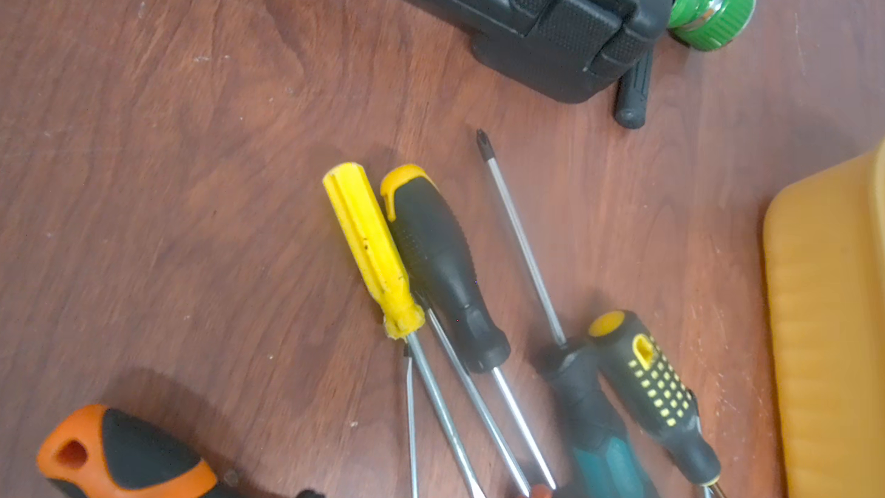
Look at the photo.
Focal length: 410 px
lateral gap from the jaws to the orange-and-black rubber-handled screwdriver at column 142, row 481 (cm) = left by 8.8
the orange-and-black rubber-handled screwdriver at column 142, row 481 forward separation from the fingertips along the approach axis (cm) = 1.8
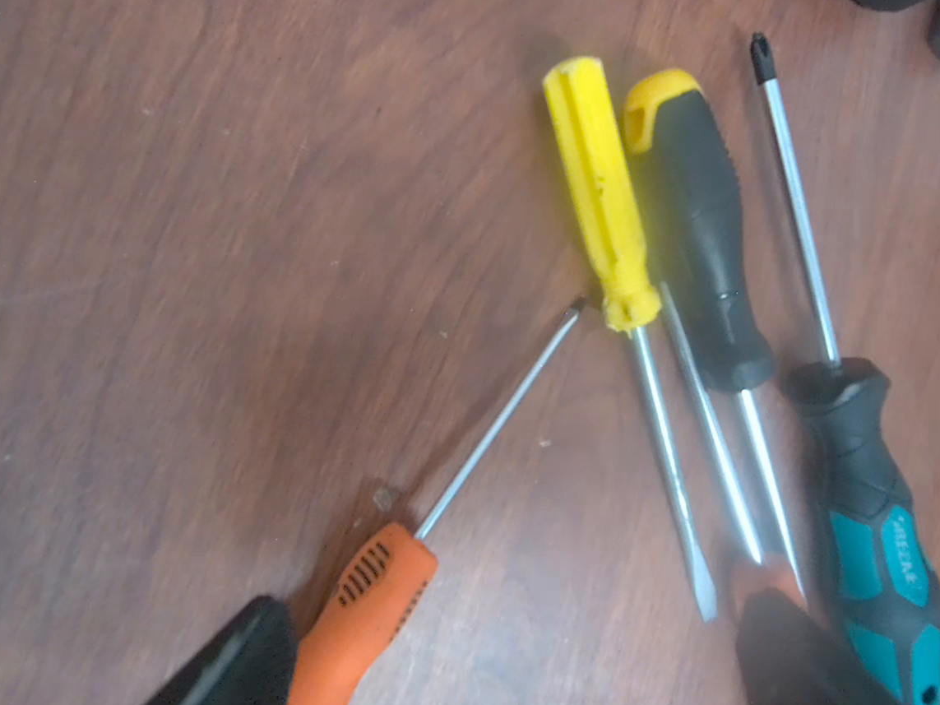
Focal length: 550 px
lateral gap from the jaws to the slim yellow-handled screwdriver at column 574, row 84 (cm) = right by 1.3
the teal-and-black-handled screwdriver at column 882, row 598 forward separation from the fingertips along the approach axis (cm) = 4.9
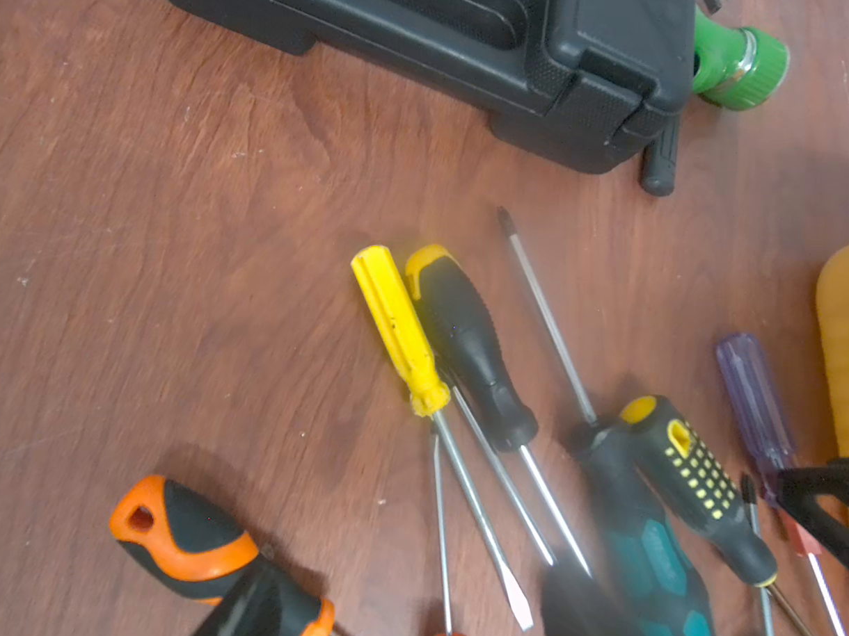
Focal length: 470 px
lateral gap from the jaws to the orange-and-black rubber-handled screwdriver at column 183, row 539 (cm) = left by 7.4
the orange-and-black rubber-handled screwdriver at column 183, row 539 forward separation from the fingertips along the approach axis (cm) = 3.9
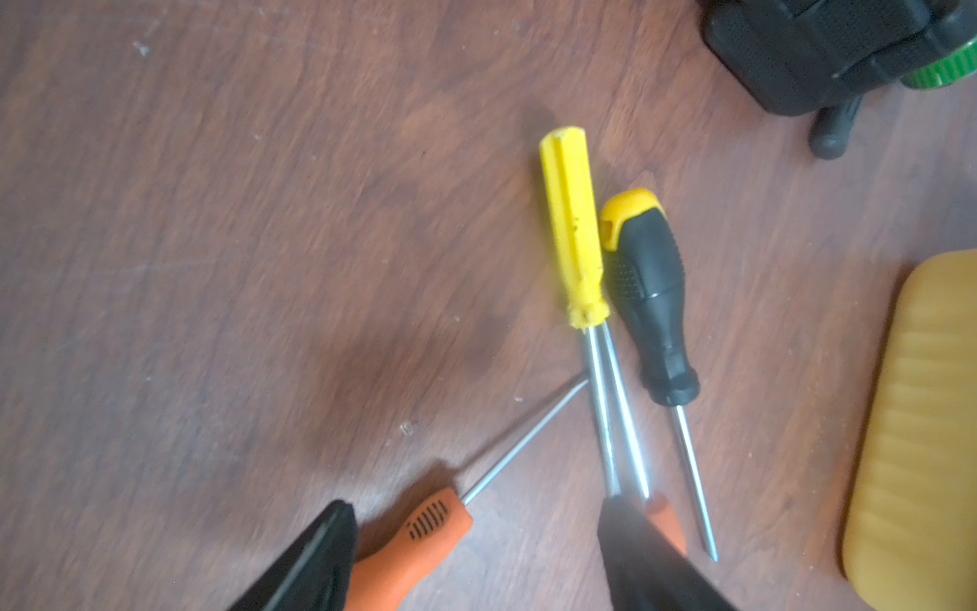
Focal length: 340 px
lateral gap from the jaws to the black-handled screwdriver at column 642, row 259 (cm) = right by 6.1
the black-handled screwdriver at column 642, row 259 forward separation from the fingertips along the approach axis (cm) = 6.1
